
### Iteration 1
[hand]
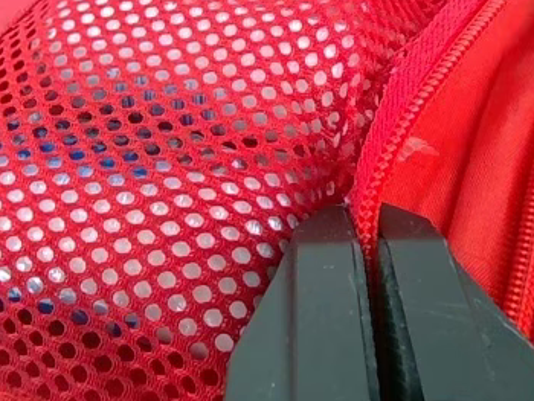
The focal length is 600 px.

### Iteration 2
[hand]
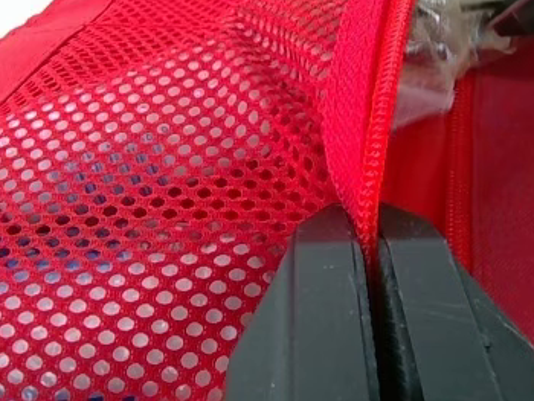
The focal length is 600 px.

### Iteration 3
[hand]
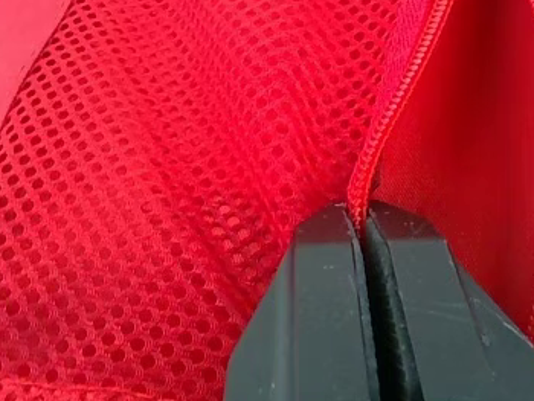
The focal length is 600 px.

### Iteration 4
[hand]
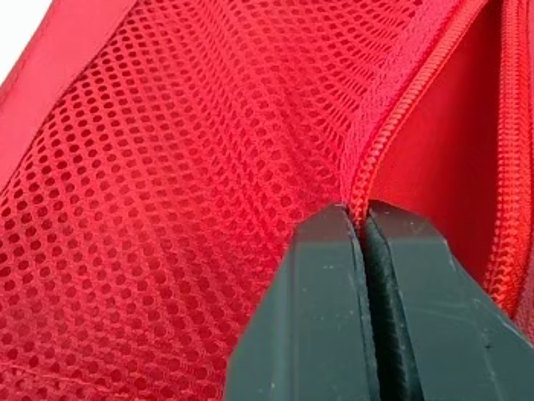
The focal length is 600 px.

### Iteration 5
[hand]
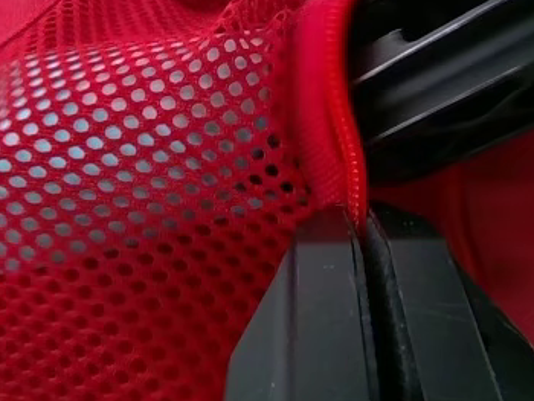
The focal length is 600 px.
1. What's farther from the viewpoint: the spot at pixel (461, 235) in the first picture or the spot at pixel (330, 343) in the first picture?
Of the spot at pixel (461, 235) in the first picture and the spot at pixel (330, 343) in the first picture, the one farther from the camera is the spot at pixel (461, 235) in the first picture.
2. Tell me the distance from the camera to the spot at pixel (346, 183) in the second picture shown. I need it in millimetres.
The spot at pixel (346, 183) in the second picture shown appears at a camera distance of 90 millimeters.
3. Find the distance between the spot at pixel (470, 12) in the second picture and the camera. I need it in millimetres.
The distance from the camera to the spot at pixel (470, 12) in the second picture is 132 millimeters.
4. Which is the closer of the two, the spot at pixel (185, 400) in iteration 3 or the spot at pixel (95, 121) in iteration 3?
The nearer to the camera, of the spot at pixel (185, 400) in iteration 3 and the spot at pixel (95, 121) in iteration 3, is the spot at pixel (185, 400) in iteration 3.
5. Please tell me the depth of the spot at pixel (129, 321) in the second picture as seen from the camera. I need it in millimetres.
The camera sees the spot at pixel (129, 321) in the second picture at a depth of 101 millimeters.
